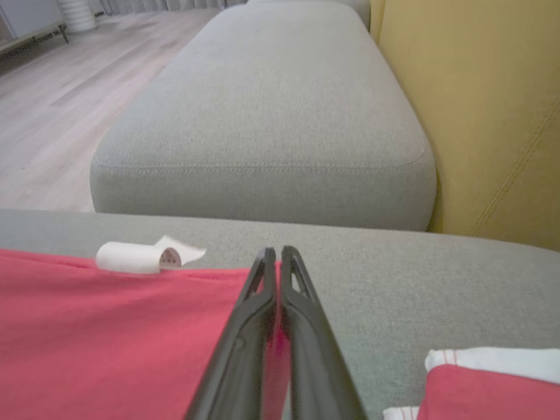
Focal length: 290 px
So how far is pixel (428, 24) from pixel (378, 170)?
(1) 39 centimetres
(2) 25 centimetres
1
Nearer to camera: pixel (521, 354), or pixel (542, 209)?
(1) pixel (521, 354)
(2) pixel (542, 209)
1
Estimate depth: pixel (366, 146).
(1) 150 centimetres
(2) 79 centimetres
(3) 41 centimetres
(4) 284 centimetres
3
